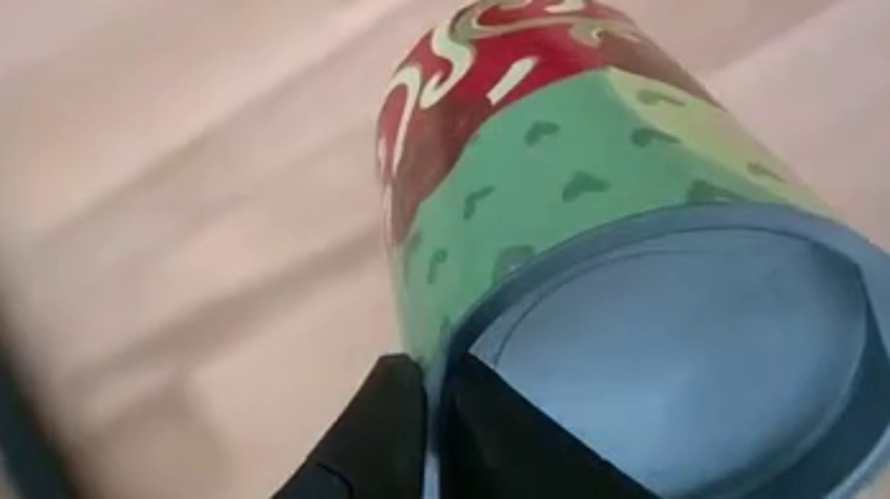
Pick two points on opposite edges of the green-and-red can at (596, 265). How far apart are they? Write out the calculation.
Real size ≈ 10.2 cm
Endpoints: (393, 80), (847, 494)
Size in pixels = √((847 - 393)² + (494 - 80)²) = 614 px
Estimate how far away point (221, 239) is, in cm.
33.0
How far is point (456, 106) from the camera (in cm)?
13.4
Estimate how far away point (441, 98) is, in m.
0.140
